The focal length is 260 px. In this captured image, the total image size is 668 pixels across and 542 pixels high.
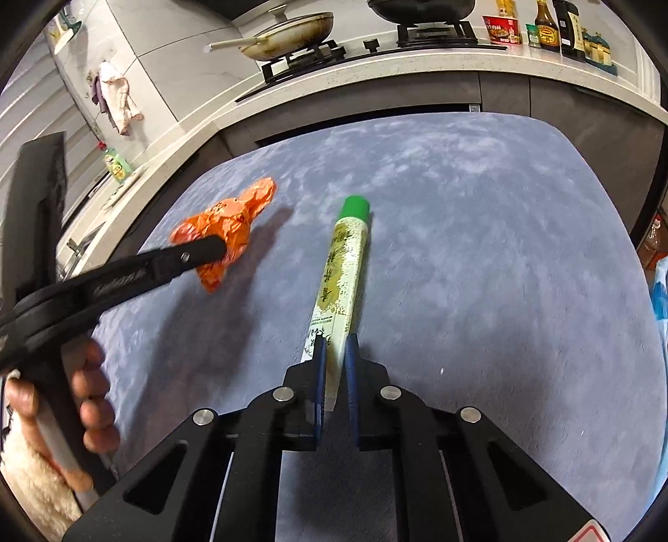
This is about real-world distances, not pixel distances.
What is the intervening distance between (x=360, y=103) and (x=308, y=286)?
504mm

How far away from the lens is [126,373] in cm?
20.1

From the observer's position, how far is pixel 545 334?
3.95 inches

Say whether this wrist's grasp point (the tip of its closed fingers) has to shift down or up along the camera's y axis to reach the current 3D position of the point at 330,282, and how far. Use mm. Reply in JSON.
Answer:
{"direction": "up", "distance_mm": 35}

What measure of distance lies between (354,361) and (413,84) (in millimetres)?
558

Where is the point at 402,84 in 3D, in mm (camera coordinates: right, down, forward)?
(139, -409, 412)

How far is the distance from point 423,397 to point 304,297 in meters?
0.098

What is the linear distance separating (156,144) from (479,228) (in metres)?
0.969

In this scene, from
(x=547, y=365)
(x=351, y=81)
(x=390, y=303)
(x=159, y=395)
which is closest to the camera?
(x=547, y=365)

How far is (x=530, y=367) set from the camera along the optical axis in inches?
3.76

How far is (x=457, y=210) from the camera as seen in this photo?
0.169 meters

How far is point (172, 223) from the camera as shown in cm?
38.2

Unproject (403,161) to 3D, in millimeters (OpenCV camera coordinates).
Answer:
(65, -115, 227)

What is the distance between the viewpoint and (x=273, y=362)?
151 mm

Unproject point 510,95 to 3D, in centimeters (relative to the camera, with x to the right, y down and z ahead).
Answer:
(36.6, -38.8, 33.9)

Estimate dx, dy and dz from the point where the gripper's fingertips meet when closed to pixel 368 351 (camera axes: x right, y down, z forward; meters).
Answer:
(0.016, 0.001, 0.005)

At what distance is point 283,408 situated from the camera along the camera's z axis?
0.069m

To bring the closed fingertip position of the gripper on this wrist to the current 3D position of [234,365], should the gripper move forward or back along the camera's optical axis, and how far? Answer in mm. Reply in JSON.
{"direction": "forward", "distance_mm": 30}

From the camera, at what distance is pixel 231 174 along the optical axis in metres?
0.387

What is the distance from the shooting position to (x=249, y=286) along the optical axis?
0.652 ft

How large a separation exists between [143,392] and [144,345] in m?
0.058

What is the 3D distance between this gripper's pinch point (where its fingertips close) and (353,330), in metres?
0.020

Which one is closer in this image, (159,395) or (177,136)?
(159,395)

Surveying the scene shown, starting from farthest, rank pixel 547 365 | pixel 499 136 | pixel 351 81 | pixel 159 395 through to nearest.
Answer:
pixel 351 81
pixel 499 136
pixel 159 395
pixel 547 365

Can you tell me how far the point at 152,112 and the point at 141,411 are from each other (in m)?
0.867

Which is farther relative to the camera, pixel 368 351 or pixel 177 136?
pixel 177 136
